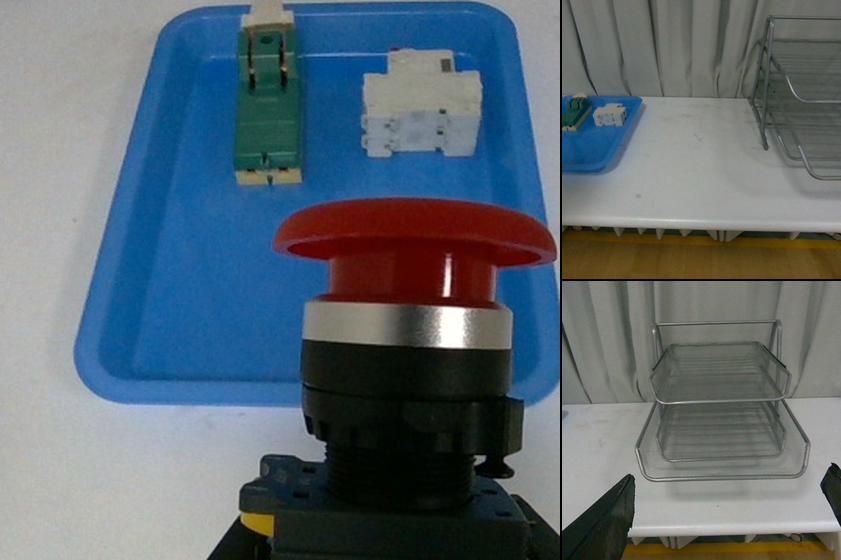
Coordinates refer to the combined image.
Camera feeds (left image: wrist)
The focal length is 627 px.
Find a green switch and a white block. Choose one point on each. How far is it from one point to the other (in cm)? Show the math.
Green switch: pixel (265, 110), depth ≈ 42.8 cm
White block: pixel (420, 110), depth ≈ 40.8 cm
Offset in the image plane ≈ 10.4 cm
Depth offset = 42.8 - 40.8 = 2.0 cm
Distance = √(offset in the image plane² + depth offset²) = √(10.4² + 2.0²) = 10.6 cm
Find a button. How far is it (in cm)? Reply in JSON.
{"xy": [404, 431], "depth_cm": 7.6}
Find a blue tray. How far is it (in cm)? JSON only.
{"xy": [197, 290], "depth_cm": 39.7}
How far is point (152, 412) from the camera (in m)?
0.36
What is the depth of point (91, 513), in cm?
33.2
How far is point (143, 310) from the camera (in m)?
0.39
